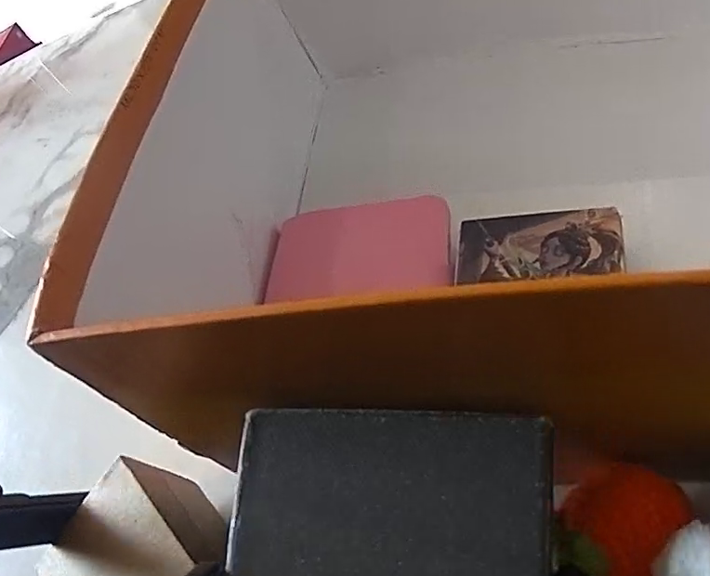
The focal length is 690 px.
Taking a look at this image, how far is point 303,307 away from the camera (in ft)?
0.426

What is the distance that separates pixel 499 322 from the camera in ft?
0.406

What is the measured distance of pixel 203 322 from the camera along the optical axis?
139mm

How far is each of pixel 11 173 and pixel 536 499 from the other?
0.457 meters

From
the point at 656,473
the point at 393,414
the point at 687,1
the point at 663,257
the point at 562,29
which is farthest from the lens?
the point at 562,29

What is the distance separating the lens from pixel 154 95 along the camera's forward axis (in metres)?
0.221

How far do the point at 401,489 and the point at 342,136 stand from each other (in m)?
0.227

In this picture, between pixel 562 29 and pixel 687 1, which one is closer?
pixel 687 1

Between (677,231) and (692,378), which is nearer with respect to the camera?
(692,378)

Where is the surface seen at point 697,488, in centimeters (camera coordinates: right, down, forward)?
(10.2, 5.6, 18.2)

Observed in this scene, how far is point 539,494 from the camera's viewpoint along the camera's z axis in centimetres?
12.3

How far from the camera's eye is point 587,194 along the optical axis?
0.259 metres

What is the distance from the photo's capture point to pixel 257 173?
0.278m

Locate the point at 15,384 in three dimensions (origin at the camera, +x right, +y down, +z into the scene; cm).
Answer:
(-18.0, 4.4, 33.5)

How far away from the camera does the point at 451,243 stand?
0.247 meters

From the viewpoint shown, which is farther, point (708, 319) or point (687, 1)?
point (687, 1)

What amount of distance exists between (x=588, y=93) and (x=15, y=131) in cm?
42.1

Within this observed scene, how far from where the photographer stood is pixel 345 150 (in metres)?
0.320

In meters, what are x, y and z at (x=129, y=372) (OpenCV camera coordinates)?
(-0.056, 0.019, 0.166)

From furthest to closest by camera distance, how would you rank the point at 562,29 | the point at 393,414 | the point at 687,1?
the point at 562,29
the point at 687,1
the point at 393,414

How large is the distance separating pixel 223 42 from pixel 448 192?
11.0cm

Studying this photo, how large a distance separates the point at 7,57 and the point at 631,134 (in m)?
0.954

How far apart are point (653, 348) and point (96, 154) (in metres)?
0.158
